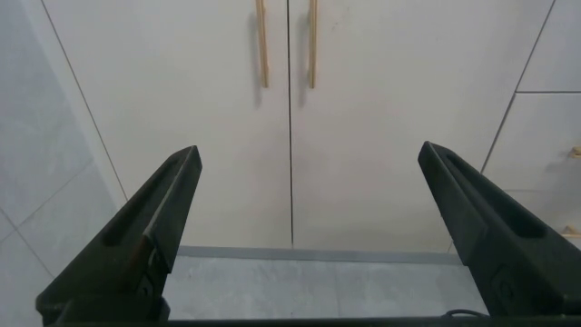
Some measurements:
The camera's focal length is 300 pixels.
(1) I want to know how far point (552, 123) is from the camera.
Solution: Approximately 56.9 centimeters
(2) Depth estimate for point (462, 99), please.
Solution: Approximately 54.9 centimeters
(3) Using depth, how far is point (56, 174) from point (552, 123)?
Solution: Approximately 96.6 centimeters
(4) Please tell me whether point (359, 35) or point (519, 147) is farther from the camera.
Solution: Point (519, 147)
(5) For this image, determine the depth of point (565, 133).
Solution: Approximately 58.0 centimeters
(6) Let me know the depth of point (56, 174).
Solution: Approximately 57.2 centimeters
(7) Could you estimate how far point (532, 121) is from the camera?
Solution: Approximately 56.8 centimeters
(8) Determine the distance from point (519, 147) to point (462, 99).
Solution: Approximately 17.9 centimeters
